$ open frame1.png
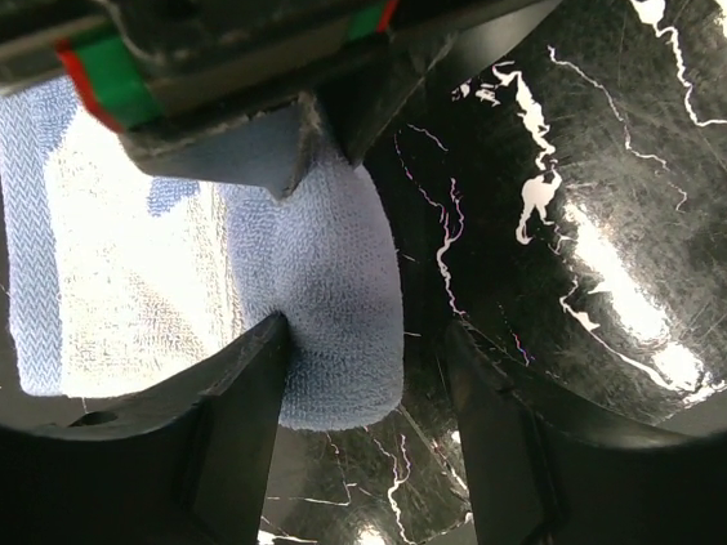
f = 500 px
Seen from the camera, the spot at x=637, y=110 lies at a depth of 0.139 meters.
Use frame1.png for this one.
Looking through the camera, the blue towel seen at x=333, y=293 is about 0.136 meters away.
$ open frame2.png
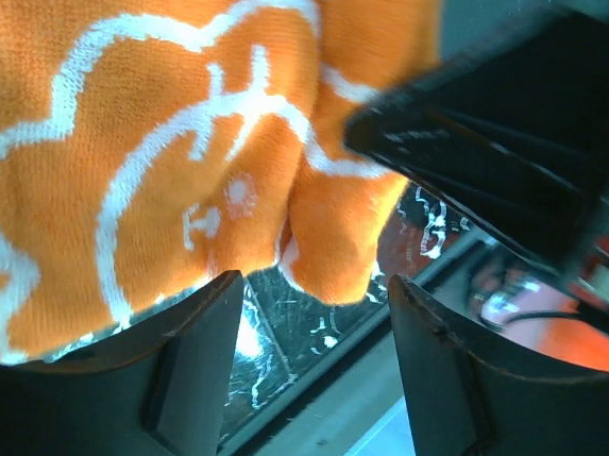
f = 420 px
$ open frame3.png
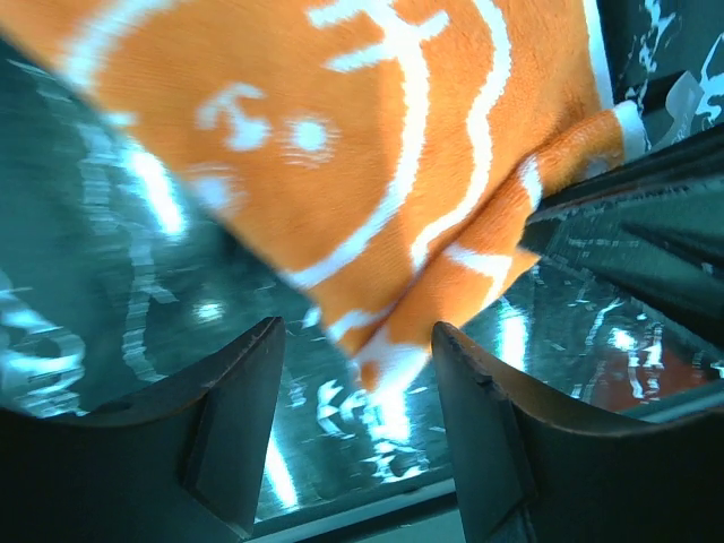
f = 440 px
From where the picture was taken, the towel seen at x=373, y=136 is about 0.136 meters away.
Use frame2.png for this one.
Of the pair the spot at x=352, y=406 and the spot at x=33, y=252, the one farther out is the spot at x=352, y=406.
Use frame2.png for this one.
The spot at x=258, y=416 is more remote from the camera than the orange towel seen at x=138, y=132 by 0.140 meters.
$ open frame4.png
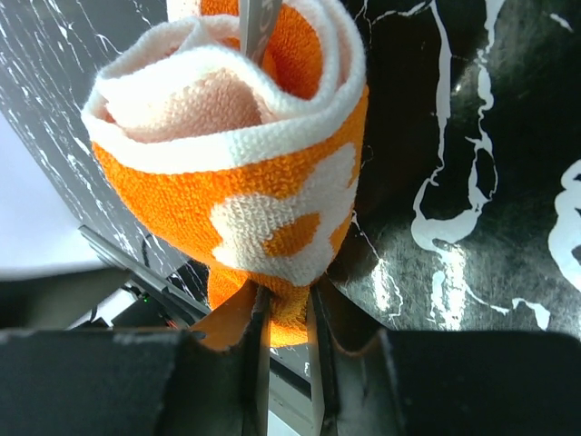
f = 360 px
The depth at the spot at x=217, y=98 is 0.075 meters.
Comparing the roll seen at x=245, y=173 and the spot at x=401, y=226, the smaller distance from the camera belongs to the roll seen at x=245, y=173.
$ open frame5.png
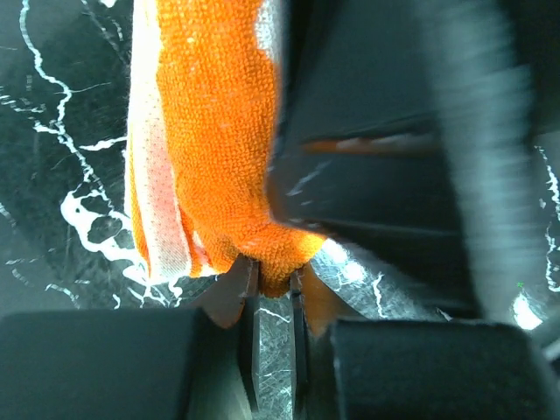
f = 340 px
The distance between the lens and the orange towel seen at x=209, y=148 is 0.109 meters.
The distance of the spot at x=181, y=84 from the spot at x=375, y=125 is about 0.065 meters.
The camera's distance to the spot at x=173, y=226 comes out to 0.133 meters.
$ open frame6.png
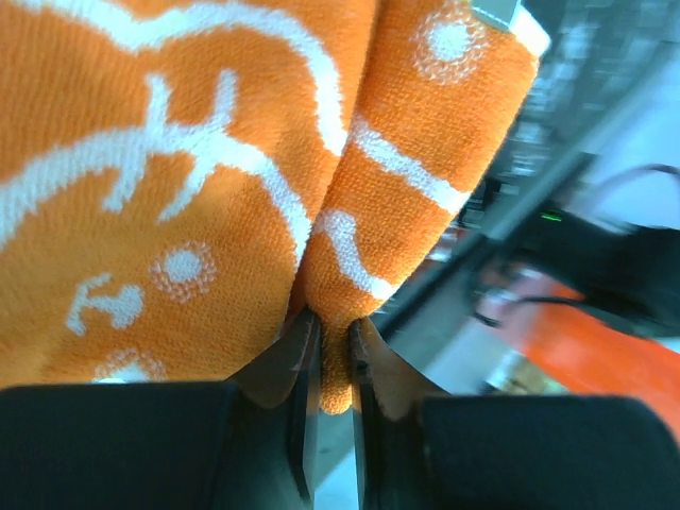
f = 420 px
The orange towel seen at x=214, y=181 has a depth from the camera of 0.104 meters.
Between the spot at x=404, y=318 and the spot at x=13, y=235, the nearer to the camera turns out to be the spot at x=13, y=235.
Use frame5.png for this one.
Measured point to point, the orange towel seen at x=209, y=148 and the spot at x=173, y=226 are 0.040 meters apart.
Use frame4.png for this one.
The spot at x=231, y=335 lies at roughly 0.074 meters from the camera.
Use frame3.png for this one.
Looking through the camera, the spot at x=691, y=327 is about 0.137 meters away.
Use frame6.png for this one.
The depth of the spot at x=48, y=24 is 0.076 meters.
